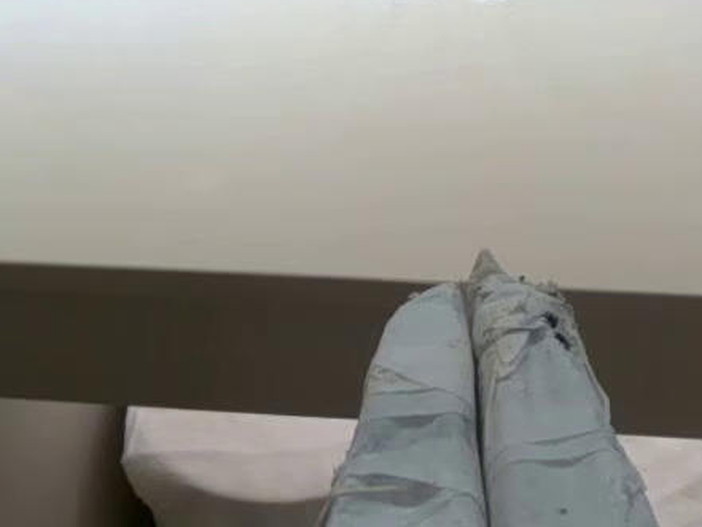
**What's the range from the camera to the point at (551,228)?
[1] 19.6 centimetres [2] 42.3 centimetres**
[2]

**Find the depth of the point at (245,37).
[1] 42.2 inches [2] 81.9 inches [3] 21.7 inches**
[3]

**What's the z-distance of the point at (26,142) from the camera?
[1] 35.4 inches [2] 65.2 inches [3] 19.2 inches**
[3]

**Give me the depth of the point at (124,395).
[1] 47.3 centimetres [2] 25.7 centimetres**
[1]

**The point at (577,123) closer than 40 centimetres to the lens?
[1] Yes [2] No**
[2]

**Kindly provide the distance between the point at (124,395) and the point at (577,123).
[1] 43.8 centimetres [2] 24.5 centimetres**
[2]

